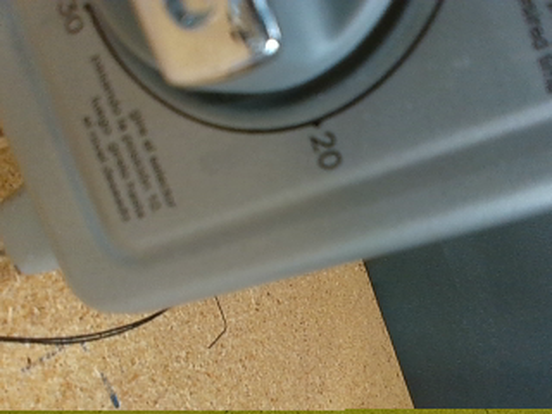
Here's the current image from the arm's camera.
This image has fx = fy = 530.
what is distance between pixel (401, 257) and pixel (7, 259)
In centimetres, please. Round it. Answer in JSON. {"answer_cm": 34}
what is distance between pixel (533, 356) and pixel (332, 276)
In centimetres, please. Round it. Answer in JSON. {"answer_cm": 18}
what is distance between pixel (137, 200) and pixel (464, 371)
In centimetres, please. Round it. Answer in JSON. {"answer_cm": 44}
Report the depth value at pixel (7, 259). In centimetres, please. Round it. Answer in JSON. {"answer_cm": 15}
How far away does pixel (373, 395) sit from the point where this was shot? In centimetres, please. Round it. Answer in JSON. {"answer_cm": 38}
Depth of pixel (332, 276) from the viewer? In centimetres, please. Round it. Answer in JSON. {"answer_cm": 38}
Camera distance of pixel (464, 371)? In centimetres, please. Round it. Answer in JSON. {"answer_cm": 45}
